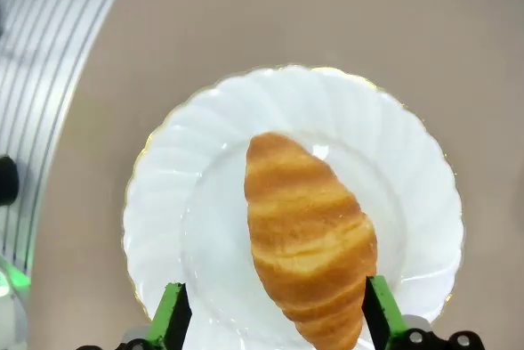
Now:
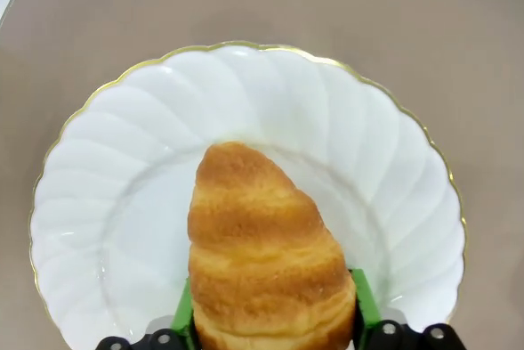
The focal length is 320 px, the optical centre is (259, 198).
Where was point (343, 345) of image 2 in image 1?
[367, 260]
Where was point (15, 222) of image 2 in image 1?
[103, 223]
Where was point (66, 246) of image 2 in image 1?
[151, 230]
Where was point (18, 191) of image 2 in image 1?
[106, 197]
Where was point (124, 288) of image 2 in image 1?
[199, 258]
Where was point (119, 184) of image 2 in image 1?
[192, 176]
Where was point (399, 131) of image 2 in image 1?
[381, 108]
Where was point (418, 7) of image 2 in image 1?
[383, 19]
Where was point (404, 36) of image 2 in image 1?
[376, 43]
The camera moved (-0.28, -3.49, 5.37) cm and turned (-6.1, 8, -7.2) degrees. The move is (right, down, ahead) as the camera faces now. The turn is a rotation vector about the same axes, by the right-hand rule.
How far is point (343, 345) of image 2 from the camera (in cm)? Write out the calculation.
Match in image 1: (367, 260)
Lens distortion: too large to triangulate
Depth by eye ≈ 10.9 cm
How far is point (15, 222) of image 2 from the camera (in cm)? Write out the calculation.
Match in image 1: (103, 223)
Lens distortion: too large to triangulate
Depth by eye ≈ 15.2 cm
